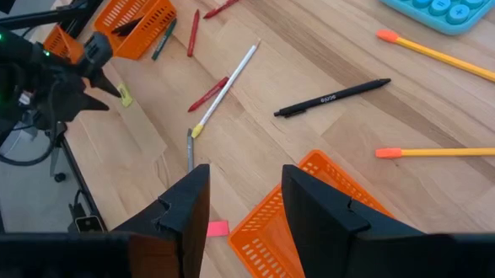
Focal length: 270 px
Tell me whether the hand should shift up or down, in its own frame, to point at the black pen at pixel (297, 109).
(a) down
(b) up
(a)
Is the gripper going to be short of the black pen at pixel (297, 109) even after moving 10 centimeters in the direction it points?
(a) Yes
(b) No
(a)
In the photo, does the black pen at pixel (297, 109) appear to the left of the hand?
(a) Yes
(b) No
(b)
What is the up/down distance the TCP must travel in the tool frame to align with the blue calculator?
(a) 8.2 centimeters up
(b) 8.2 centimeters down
(a)
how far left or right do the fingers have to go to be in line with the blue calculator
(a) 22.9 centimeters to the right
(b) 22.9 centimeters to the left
(a)
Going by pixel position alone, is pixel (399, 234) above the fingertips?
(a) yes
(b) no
(b)
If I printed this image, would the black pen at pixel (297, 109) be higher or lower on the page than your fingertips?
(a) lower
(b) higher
(b)
